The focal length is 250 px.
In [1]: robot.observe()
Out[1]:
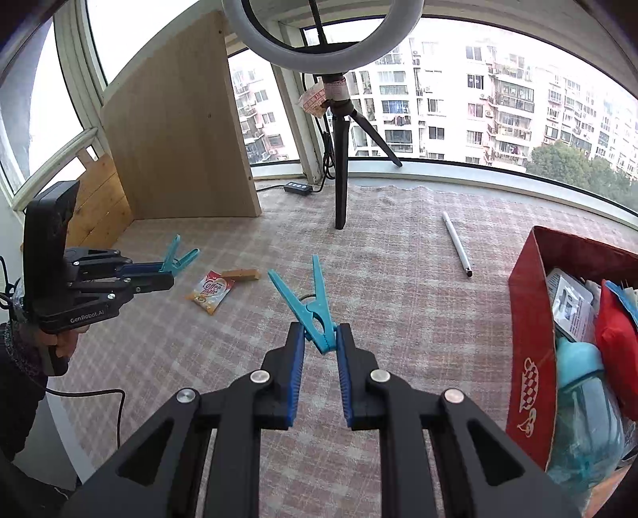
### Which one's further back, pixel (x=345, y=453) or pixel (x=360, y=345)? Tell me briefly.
Pixel (x=360, y=345) is more distant.

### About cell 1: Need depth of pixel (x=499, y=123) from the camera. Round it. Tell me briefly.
29 centimeters or so.

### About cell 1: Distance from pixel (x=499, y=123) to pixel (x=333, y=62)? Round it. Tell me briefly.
About 31 centimeters.

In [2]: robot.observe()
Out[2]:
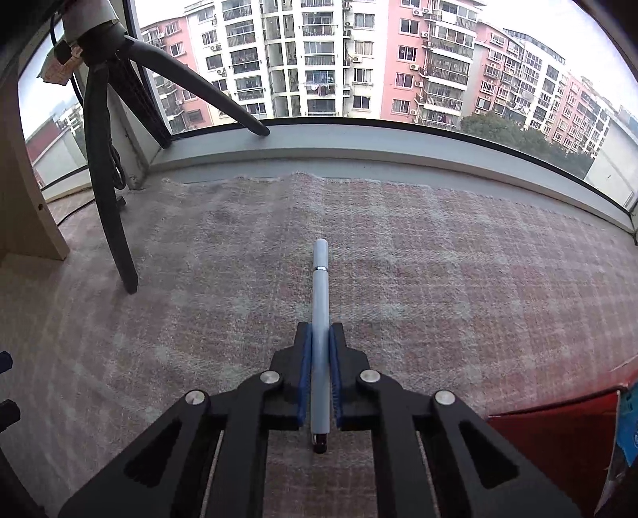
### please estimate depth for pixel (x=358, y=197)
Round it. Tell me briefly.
About 19 centimeters.

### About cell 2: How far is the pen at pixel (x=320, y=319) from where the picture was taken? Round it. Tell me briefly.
It's roughly 13 centimeters from the lens.

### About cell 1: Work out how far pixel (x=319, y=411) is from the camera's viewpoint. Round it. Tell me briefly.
20 centimeters, roughly.

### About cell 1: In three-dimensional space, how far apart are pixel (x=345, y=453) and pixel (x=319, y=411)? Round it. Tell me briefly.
The distance is about 5 centimeters.

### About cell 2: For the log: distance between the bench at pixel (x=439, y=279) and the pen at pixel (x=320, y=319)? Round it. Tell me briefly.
About 8 centimeters, straight-line.

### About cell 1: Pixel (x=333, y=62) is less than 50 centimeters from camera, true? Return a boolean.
True

